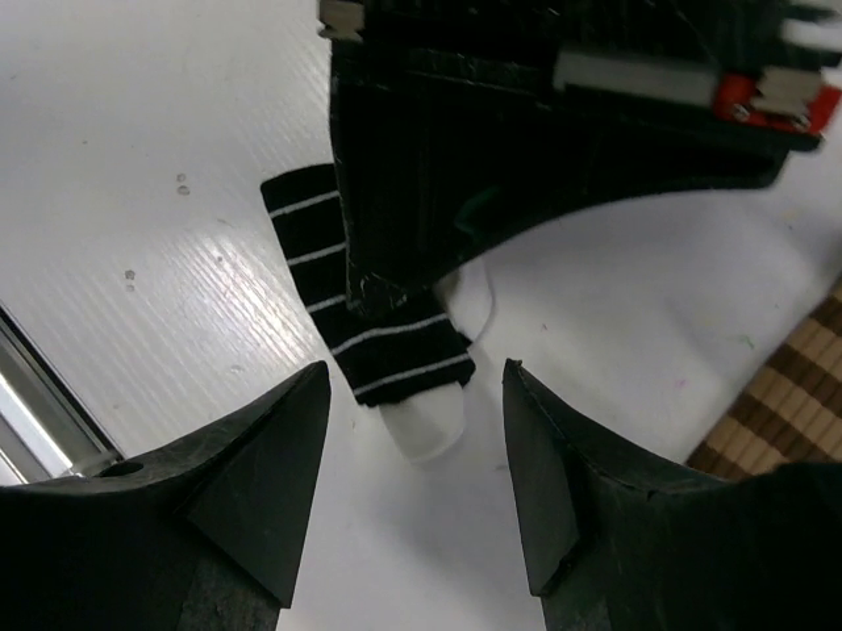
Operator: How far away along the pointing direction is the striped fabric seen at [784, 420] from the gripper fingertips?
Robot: about 1.1 centimetres
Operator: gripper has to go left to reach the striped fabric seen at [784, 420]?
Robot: no
